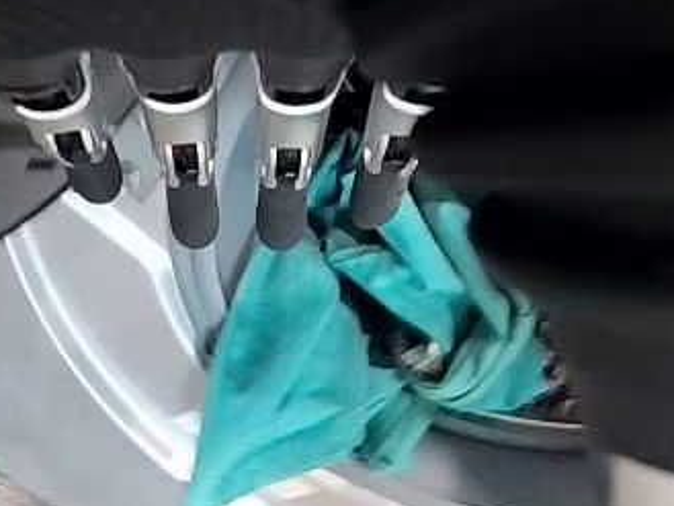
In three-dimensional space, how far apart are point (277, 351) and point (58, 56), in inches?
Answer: ~8 in
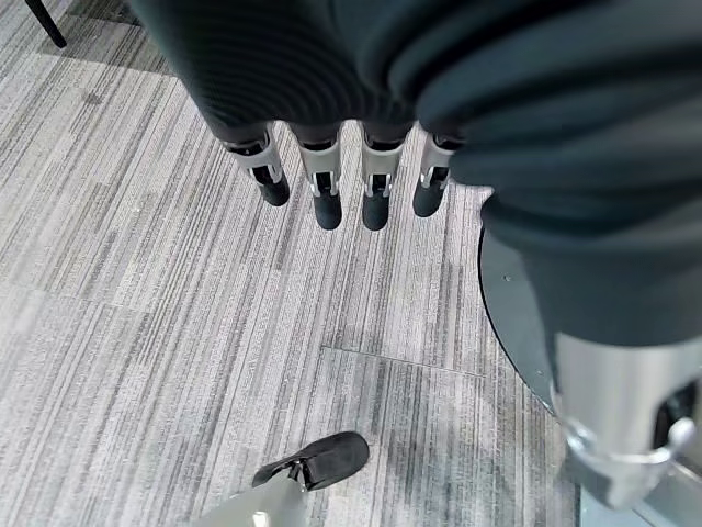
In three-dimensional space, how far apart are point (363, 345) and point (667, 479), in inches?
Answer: ~15 in
